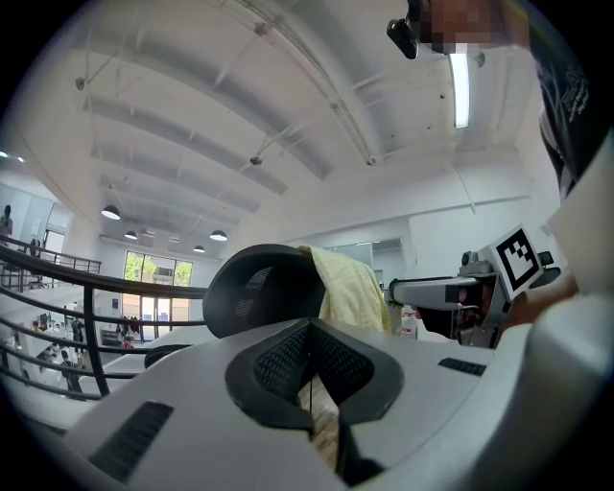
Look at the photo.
Input: Let me know the depth of the garment at column 355, row 287.
Output: 16 centimeters
Input: Between the garment at column 355, row 287 and the surface at column 275, row 195, how far is it?
Output: 439 centimeters
Input: Depth estimate for the surface at column 301, row 143, please.
Output: 248 centimeters
Input: Is the camera closer to the surface at column 279, row 205 than to the surface at column 258, row 141?
Output: no
Input: Estimate how far from the lens the surface at column 194, row 271 is.
Output: 535 centimeters
Input: What distance separates the surface at column 298, row 167 from the camera?
Output: 313 centimeters
Input: In the actual world, the surface at column 301, row 143 is how far from the surface at column 342, row 151?
Output: 84 centimeters
Input: Is the surface at column 275, row 195 farther from the camera than the surface at column 342, row 151?
Output: yes
